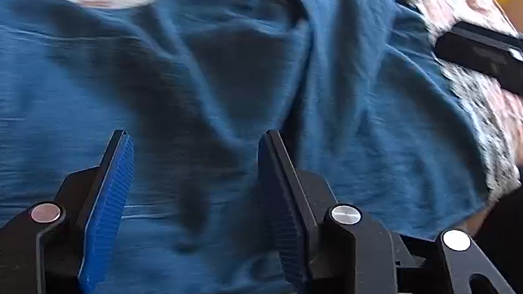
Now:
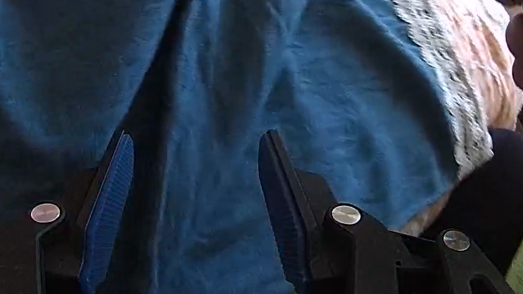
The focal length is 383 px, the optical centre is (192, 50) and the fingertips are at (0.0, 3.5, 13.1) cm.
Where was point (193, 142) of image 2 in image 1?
[315, 151]
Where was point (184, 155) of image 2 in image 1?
[310, 160]
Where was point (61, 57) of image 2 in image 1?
[238, 93]
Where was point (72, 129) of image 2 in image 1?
[251, 136]
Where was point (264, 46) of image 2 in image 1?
[354, 93]
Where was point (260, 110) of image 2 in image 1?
[352, 136]
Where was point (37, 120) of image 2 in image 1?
[231, 130]
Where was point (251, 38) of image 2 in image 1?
[346, 87]
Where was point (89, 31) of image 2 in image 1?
[254, 78]
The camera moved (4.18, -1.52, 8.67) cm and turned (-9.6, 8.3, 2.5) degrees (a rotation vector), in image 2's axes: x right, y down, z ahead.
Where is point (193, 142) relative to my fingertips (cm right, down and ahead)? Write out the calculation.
Match in image 1: (315, 151)
Lens distortion: too large to triangulate
Estimated depth ≈ 14.4 cm
Right of the camera = (x − centre x) × depth / focal length = (193 − 192) × 14.4 / 383 = 0.0 cm
Down from the camera = (y − centre y) × depth / focal length = (142 − 50) × 14.4 / 383 = 3.5 cm
From the fingertips = (right, down, depth) − fingertips = (0.0, 3.5, 14.4) − (0.0, 3.5, 13.1) = (0.0, 0.0, 1.3) cm
Between the fingers? maybe
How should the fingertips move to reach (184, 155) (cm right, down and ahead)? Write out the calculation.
Match in image 1: (310, 160)
Lens distortion: too large to triangulate
Estimated depth ≈ 13.8 cm
Right of the camera = (x − centre x) × depth / focal length = (184 − 192) × 13.8 / 383 = -0.3 cm
Down from the camera = (y − centre y) × depth / focal length = (155 − 50) × 13.8 / 383 = 3.8 cm
From the fingertips = (right, down, depth) − fingertips = (-0.3, 3.8, 13.8) − (0.0, 3.5, 13.1) = (-0.3, 0.3, 0.7) cm
Between the fingers? maybe
